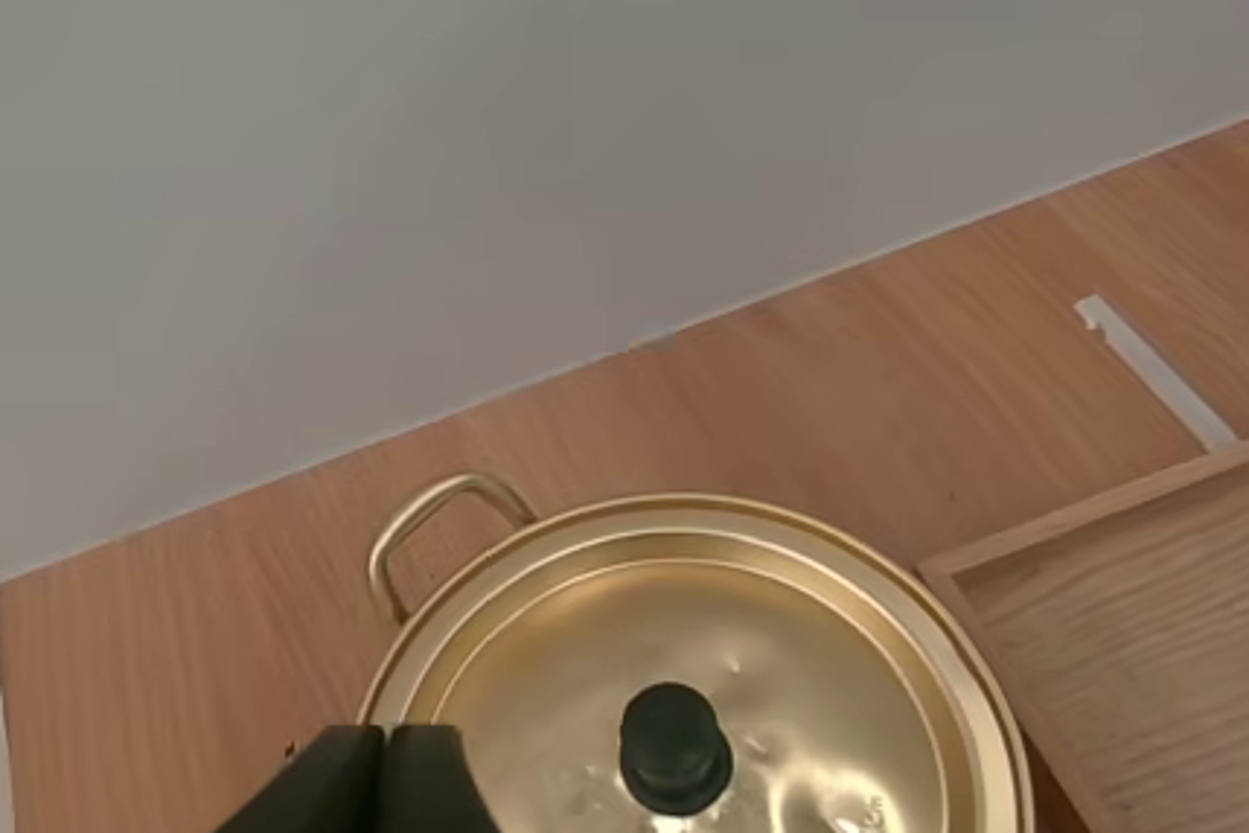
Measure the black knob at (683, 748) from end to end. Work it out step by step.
Real size: about 2.7 cm
Edges: (621, 748), (729, 748)
Apparent size = 729 - 621 = 108 px
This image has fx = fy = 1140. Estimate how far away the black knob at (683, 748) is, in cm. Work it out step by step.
Distance = focal length * real size / apparent size = 1140 * 2.7 / 108 = 28.5 cm
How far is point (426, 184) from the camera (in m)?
0.373
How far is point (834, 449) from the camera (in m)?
0.420
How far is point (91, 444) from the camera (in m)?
0.414
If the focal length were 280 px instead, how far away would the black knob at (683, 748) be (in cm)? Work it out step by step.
Distance = focal length * real size / apparent size = 280 * 2.7 / 108 = 7.0 cm
